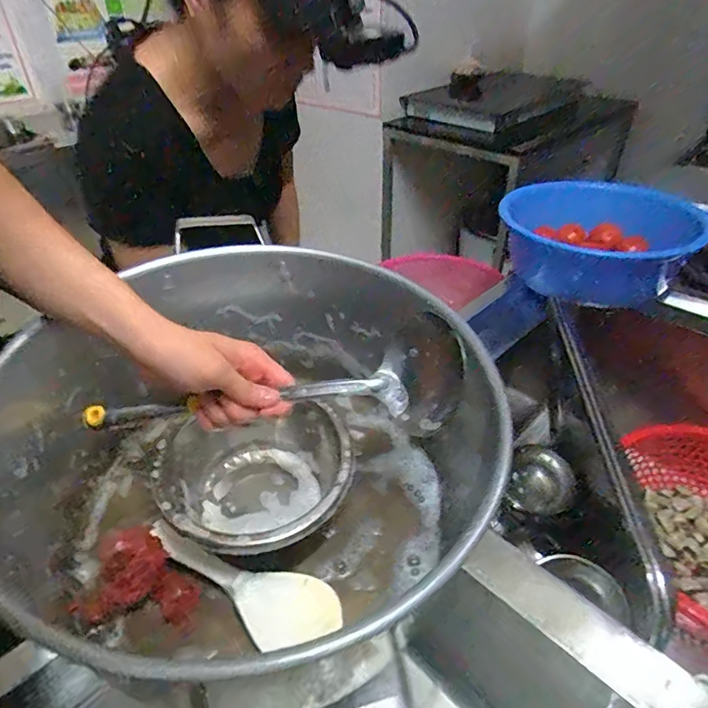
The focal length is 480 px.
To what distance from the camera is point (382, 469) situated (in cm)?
52.1

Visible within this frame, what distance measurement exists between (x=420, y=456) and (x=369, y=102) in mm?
1654

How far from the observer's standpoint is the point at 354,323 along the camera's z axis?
53.4cm

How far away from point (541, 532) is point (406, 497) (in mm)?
325

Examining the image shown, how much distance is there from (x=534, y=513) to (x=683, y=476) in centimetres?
29.1

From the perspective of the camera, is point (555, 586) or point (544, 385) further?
point (544, 385)

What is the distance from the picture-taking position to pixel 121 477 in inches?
19.39

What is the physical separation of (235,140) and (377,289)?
0.322 meters

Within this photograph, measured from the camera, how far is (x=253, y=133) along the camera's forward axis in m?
0.641

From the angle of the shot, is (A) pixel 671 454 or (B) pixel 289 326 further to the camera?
(A) pixel 671 454

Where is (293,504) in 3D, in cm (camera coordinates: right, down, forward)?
(-6.1, 15.2, 48.6)

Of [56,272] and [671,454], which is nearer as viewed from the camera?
[56,272]

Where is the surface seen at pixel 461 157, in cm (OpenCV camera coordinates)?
(36.5, -66.7, 163.7)

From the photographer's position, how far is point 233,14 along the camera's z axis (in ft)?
1.711

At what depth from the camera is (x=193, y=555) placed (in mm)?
417

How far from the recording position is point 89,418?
42.9 centimetres

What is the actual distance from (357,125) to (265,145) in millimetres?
1369

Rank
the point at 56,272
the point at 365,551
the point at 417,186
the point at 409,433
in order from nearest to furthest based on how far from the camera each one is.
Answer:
the point at 56,272 → the point at 365,551 → the point at 409,433 → the point at 417,186

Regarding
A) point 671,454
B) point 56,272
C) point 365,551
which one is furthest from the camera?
point 671,454

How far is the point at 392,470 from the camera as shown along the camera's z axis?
1.700ft

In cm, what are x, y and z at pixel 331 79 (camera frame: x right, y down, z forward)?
(-8.7, -108.7, 190.5)

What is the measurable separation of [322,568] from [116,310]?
28.5 centimetres

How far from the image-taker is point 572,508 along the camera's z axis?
715 mm
